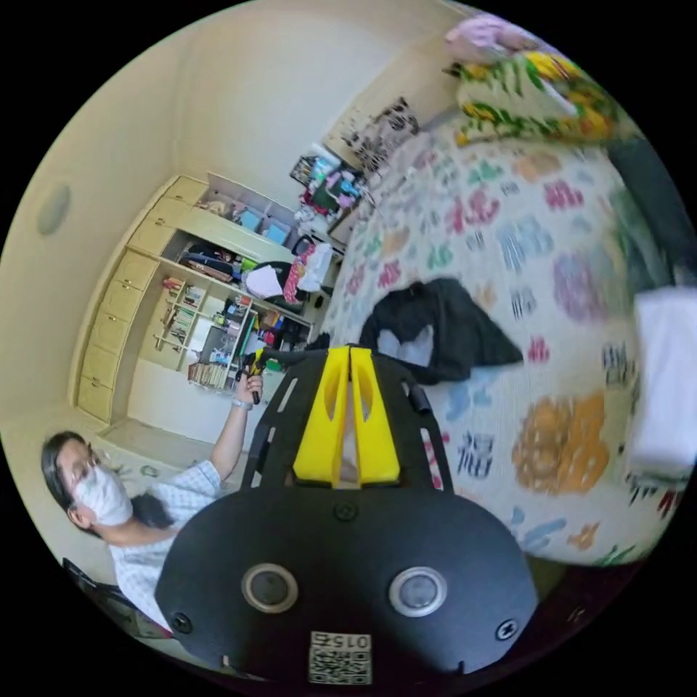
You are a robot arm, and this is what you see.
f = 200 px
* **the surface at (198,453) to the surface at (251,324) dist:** 172.5 centimetres
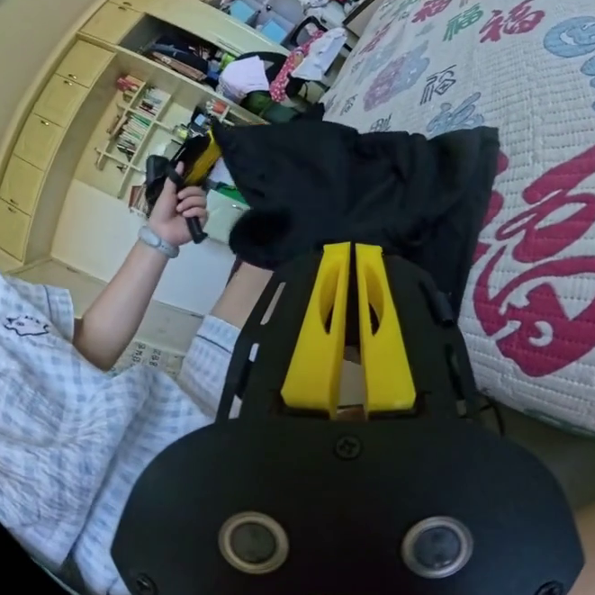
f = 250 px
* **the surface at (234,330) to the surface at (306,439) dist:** 36.3 centimetres
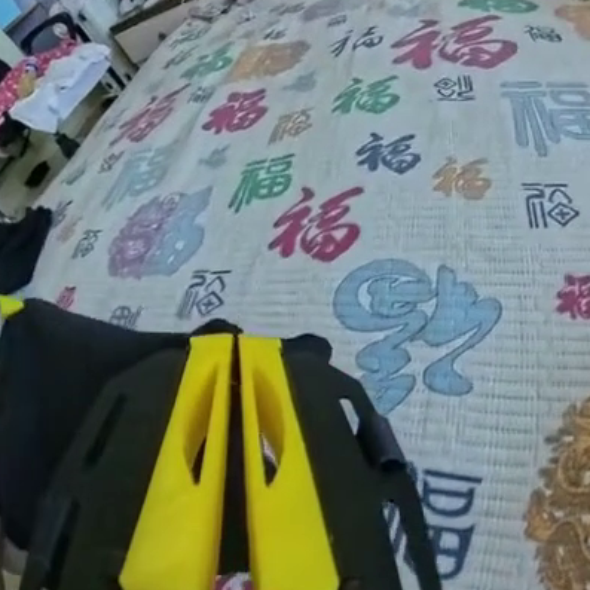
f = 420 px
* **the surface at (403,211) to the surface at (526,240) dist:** 12.9 centimetres
